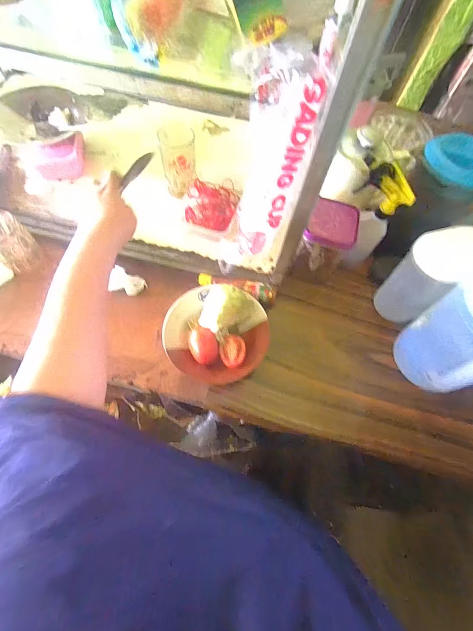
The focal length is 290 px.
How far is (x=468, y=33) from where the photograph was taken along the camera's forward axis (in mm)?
1141

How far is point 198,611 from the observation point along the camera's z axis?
156 millimetres

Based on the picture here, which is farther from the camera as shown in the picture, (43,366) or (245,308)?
(245,308)

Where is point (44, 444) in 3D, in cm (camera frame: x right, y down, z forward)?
(-15.7, 10.5, 23.4)

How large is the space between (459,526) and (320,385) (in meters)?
0.93

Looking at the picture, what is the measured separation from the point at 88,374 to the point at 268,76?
1.375 feet

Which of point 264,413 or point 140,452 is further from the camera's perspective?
point 264,413

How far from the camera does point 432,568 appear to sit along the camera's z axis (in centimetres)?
93.1

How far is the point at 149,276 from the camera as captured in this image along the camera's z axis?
0.64 metres

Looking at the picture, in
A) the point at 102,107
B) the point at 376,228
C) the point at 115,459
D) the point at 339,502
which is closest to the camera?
the point at 115,459

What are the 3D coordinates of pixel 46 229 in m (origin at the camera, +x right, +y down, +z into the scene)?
(-0.412, -0.186, 0.621)

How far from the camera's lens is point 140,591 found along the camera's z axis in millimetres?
153

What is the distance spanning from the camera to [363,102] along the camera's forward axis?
59.2 centimetres

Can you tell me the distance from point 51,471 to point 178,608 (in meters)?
0.12

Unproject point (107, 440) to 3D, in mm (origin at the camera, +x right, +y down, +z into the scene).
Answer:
(-115, 112, 255)

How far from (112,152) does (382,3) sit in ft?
2.18

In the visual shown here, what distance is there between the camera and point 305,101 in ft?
1.12

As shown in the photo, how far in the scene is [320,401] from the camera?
0.52 metres

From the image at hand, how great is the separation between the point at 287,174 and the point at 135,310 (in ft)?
1.24

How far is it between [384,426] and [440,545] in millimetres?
843

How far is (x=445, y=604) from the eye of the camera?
2.854 ft

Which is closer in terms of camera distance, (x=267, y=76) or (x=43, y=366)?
(x=43, y=366)

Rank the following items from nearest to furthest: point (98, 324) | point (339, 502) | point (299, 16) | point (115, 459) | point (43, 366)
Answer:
point (115, 459)
point (43, 366)
point (98, 324)
point (299, 16)
point (339, 502)
